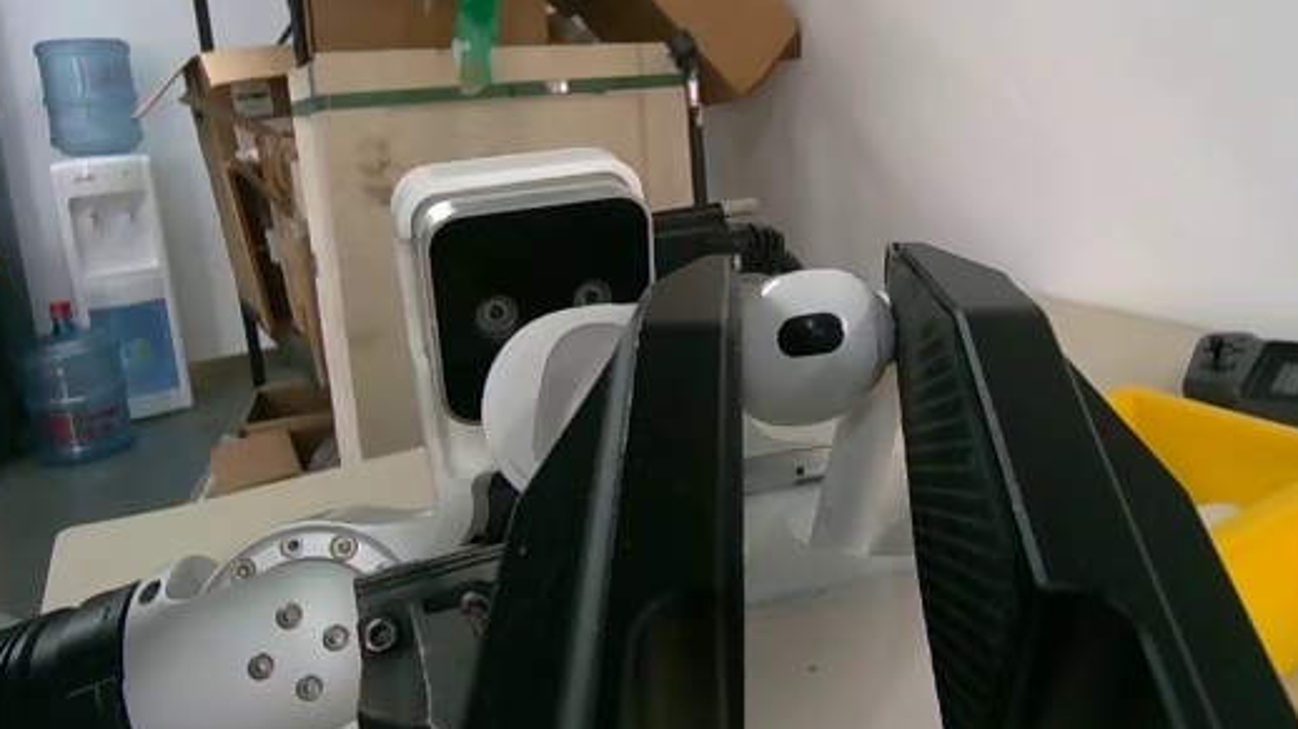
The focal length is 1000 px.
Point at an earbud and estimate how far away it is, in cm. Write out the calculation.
Pixel: (818, 331)
Edge pixels: (818, 269), (818, 422)
Span in pixels = 422 - 269 = 153 px
Physical span ≈ 1.5 cm
Distance = focal length * physical span / span in pixels = 1000 * 1.5 / 153 = 9.8 cm
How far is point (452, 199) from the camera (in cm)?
18.1
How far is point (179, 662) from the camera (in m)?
0.216
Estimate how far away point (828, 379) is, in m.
0.096
